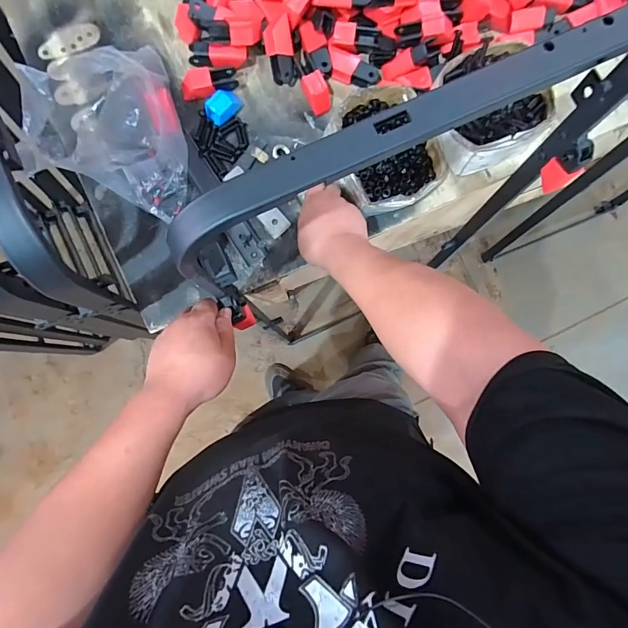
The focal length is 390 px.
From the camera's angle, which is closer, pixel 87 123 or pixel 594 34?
pixel 594 34

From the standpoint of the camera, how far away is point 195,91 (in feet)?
1.924

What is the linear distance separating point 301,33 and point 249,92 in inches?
4.55

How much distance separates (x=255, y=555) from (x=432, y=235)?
50.48 inches

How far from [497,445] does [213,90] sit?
1.973 feet

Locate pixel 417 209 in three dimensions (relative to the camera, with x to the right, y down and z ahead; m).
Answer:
(0.166, -0.168, 0.627)

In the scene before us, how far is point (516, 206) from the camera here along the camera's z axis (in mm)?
1512

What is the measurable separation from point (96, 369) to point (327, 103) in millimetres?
1219

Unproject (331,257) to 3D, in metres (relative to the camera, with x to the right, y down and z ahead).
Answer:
(0.021, -0.068, 0.472)

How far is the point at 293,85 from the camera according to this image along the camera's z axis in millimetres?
622

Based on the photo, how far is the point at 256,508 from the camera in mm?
300

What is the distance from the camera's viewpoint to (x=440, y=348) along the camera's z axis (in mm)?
331

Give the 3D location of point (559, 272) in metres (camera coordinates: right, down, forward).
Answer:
(0.995, -0.169, 1.588)

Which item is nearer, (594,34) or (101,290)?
(594,34)

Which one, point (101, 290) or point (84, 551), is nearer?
point (84, 551)

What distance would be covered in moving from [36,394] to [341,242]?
137.2cm

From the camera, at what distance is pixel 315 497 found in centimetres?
29.5

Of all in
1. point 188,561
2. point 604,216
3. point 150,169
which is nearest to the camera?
point 188,561

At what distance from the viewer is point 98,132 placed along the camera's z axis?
597 mm

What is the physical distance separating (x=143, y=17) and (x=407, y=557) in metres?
0.781

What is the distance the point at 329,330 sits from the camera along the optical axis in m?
1.377

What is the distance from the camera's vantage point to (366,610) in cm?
19.7

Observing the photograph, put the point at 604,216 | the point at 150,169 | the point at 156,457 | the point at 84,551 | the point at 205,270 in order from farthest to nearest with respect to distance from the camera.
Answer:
the point at 604,216 → the point at 150,169 → the point at 205,270 → the point at 156,457 → the point at 84,551
